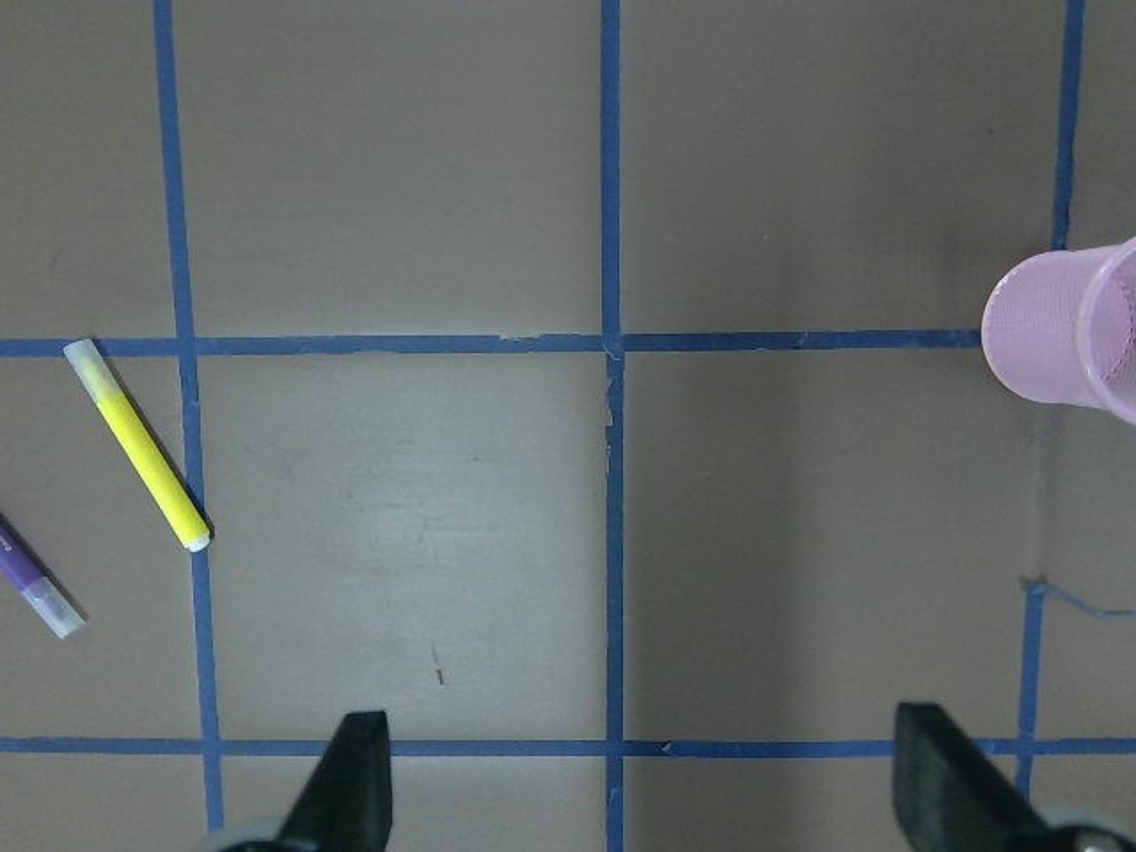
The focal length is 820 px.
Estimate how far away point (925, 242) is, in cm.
44.7
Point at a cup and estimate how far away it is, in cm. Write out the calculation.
Pixel: (1058, 318)
Edge pixels: (1058, 252), (1058, 402)
Apparent size = 402 − 252 = 150 px
Actual size ≈ 7.3 cm
Distance = focal length × actual size ÷ apparent size = 820 × 7.3 ÷ 150 = 39.9 cm
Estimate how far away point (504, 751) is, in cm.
49.0
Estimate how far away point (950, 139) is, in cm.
44.0
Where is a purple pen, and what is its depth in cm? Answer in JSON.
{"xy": [18, 567], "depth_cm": 47.1}
